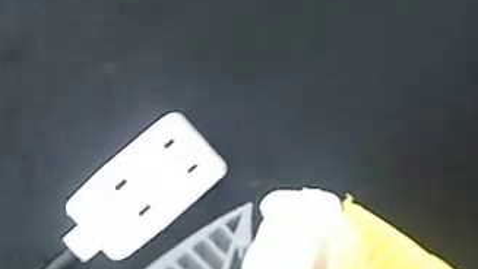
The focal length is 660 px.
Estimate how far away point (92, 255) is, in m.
0.23
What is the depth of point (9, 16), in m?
0.24
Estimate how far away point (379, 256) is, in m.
0.12
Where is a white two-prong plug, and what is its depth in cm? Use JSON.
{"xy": [293, 265], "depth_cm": 11.1}
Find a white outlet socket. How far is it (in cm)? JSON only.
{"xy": [146, 184], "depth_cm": 24.1}
